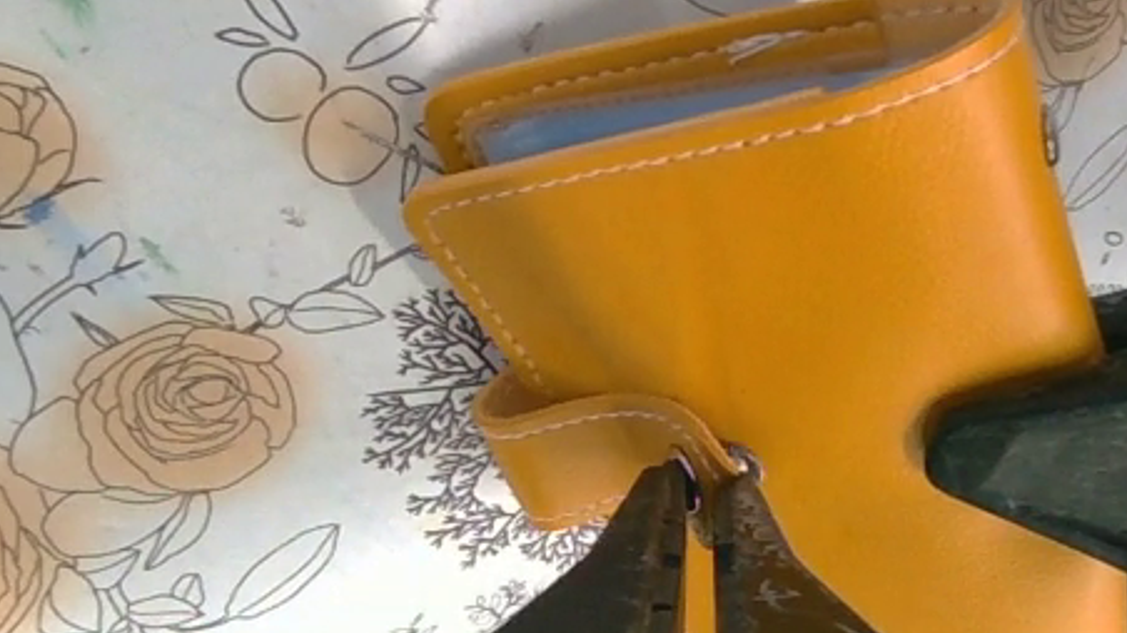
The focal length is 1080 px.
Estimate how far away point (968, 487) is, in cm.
13.3
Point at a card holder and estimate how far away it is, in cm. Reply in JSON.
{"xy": [741, 223], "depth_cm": 11.7}
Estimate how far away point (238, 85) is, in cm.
12.6
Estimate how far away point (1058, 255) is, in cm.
11.9
